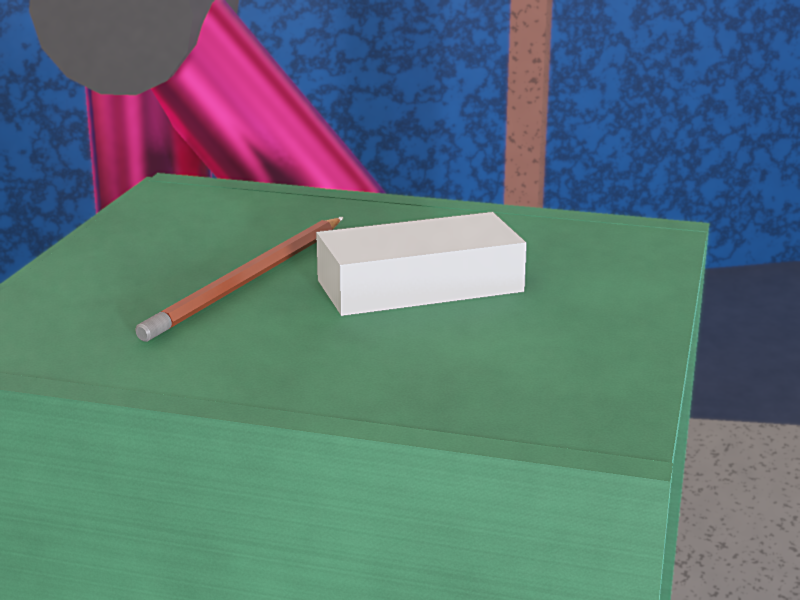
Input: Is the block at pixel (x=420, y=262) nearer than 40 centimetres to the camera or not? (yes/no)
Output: no
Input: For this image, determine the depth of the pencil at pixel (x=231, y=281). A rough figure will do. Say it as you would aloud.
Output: fifty-four centimetres
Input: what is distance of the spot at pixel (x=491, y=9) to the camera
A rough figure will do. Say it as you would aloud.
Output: three hundred eighty-seven centimetres
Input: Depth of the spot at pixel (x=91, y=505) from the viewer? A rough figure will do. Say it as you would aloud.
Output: forty-seven centimetres
